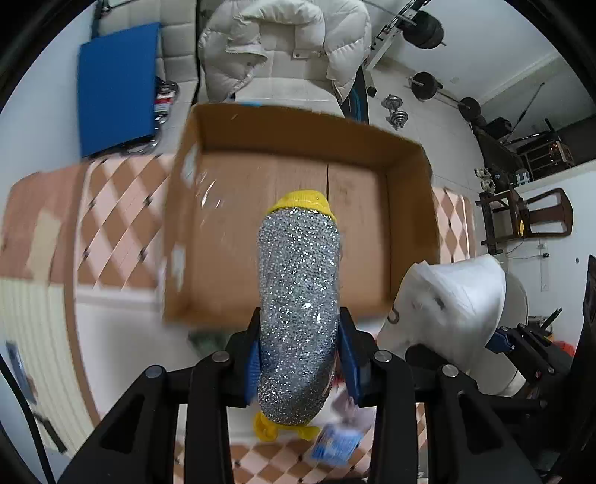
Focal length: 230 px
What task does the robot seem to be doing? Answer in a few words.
Packing items into a box
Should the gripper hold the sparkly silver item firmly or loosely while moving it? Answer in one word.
Firmly
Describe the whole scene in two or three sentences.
A black gripper holds a sparkly silver item with yellow ends in front of an open, empty-looking cardboard box on a table with a brown and white diamond pattern. A white plastic bag and a small blue and white packet are nearby. Behind the table are a chair with a puffy white jacket on it, some barbells and a wooden chair.
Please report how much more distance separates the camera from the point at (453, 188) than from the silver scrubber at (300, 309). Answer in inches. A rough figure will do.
56 inches
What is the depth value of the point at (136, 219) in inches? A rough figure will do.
11 inches
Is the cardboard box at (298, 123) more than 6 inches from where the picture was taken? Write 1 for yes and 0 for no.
1
